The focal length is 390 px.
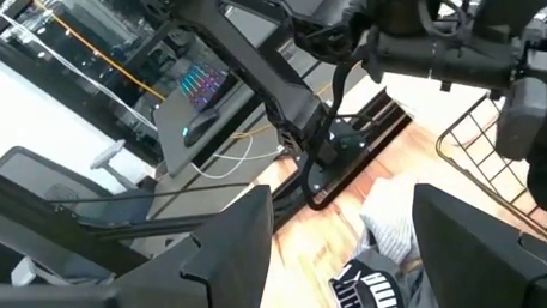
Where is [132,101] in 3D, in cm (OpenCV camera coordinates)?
(-127.1, -48.4, 364.5)

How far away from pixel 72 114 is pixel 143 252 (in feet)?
10.365

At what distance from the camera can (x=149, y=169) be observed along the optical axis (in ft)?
12.056

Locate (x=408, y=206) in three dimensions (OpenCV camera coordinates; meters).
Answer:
(0.179, 0.070, 0.503)

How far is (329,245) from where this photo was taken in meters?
0.604

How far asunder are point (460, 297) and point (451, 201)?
0.069 feet

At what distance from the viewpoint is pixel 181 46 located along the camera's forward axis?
3.480 meters

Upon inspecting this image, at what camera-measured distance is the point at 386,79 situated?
0.734 meters

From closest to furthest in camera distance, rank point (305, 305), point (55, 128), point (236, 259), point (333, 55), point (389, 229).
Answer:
point (236, 259) → point (333, 55) → point (389, 229) → point (305, 305) → point (55, 128)

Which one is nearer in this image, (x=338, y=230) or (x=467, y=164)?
(x=467, y=164)

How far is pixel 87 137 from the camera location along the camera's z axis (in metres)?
3.479

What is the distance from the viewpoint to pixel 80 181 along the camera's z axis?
2.449 meters

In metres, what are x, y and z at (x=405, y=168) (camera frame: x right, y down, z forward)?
(0.205, 0.022, 0.589)

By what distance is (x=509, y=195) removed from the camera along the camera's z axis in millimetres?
444

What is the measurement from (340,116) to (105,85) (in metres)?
3.285

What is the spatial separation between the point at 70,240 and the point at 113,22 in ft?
10.476

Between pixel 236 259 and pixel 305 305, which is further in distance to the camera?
pixel 305 305

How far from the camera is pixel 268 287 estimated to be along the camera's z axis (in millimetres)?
642

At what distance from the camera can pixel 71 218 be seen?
61.6 centimetres

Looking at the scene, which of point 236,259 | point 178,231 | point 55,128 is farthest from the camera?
point 55,128

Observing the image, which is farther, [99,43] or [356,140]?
[99,43]

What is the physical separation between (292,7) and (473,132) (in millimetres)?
320

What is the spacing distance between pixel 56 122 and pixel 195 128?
274.2cm
